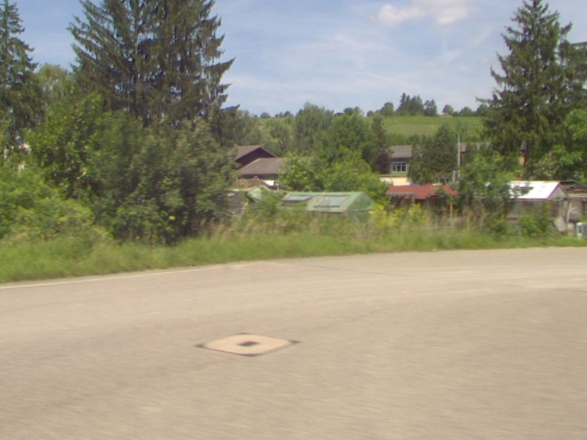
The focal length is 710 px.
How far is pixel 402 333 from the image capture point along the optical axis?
26.4 ft

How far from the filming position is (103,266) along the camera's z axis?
13552 millimetres

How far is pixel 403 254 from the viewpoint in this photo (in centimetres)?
1886

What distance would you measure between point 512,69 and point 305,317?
61245 millimetres

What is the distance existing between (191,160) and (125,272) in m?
3.81

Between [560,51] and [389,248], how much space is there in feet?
167

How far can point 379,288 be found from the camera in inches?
460

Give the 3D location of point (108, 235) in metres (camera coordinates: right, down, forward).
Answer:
(-4.44, 0.37, 16.65)

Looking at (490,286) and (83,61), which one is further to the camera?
(83,61)

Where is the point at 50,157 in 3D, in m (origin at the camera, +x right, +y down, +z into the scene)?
(-7.45, -1.84, 21.06)

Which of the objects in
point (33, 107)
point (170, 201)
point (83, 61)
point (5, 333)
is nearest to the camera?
point (5, 333)

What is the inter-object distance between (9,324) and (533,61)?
6225 cm

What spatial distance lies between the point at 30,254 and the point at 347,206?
12.0 metres

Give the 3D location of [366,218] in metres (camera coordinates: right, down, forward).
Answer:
(2.25, -0.05, 23.14)

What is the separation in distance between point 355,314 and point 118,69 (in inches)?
2199

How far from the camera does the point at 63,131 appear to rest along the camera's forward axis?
21116mm

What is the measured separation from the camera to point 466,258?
17930 mm

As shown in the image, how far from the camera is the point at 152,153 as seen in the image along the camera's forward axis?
1709 cm

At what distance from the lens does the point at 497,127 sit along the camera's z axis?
67833mm

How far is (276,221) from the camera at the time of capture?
19.9 m

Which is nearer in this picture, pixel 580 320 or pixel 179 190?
pixel 580 320

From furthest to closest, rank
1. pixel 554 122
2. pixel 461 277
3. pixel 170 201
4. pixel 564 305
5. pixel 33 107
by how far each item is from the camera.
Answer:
pixel 33 107, pixel 554 122, pixel 170 201, pixel 461 277, pixel 564 305

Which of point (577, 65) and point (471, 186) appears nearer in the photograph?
point (471, 186)
